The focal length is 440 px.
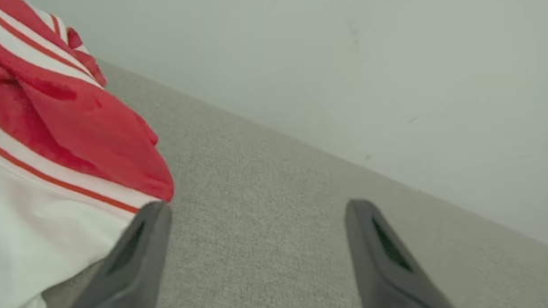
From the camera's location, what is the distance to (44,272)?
0.559ft

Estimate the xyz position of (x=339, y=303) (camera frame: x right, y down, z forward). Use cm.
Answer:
(3.7, 8.5, 25.7)

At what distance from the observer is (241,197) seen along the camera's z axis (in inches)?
11.68

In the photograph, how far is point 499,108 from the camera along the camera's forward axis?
2.350 ft

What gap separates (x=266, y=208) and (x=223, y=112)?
127mm

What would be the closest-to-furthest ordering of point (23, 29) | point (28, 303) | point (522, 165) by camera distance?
point (28, 303), point (23, 29), point (522, 165)

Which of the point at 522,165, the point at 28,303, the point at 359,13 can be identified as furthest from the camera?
the point at 522,165

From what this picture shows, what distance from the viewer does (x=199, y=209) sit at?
10.57 inches

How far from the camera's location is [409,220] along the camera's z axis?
37.3 cm

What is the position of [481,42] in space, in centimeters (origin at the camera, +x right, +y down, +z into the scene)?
(29.9, -16.3, 65.1)

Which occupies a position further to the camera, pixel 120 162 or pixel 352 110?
pixel 352 110

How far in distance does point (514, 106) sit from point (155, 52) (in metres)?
0.565

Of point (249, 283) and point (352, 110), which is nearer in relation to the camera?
point (249, 283)

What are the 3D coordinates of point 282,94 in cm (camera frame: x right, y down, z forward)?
(1.2, -9.5, 69.0)

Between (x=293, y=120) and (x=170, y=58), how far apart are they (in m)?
0.217

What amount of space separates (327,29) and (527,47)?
0.966ft

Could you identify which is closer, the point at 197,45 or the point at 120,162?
the point at 120,162

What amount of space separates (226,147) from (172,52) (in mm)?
352

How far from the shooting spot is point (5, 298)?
15.6cm

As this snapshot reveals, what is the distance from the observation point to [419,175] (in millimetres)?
790

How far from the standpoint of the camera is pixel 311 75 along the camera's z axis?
0.673 m

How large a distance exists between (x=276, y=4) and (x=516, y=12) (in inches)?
13.21

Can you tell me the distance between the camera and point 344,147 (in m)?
0.748
